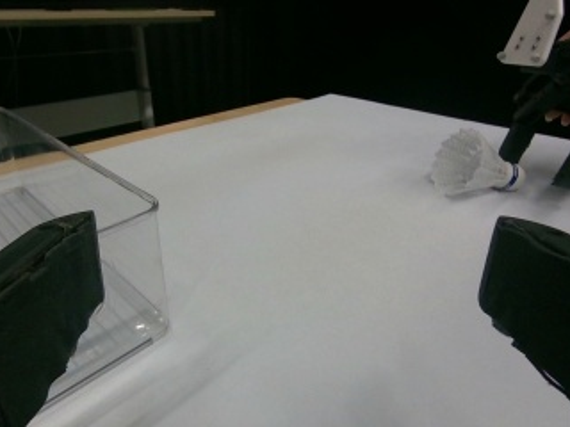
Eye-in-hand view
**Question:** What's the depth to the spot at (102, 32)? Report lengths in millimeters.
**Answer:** 1790 mm

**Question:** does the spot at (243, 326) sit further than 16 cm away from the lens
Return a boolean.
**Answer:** true

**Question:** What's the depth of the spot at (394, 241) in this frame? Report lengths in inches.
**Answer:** 12.0 in

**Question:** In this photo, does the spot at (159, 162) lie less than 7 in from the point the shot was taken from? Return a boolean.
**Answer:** false

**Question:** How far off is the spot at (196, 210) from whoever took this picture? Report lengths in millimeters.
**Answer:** 332 mm

